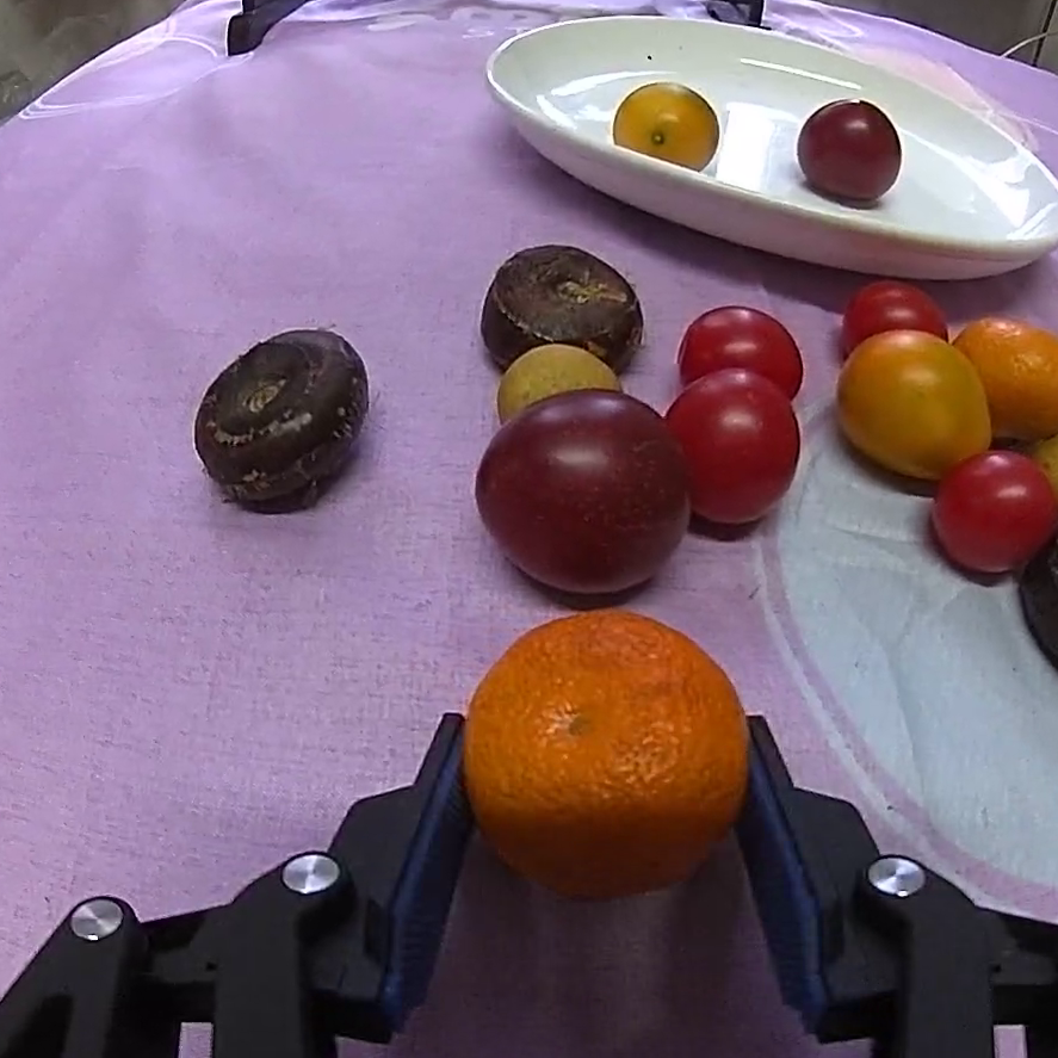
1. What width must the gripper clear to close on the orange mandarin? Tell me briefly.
The real-world width of the orange mandarin is close to 4.2 cm.
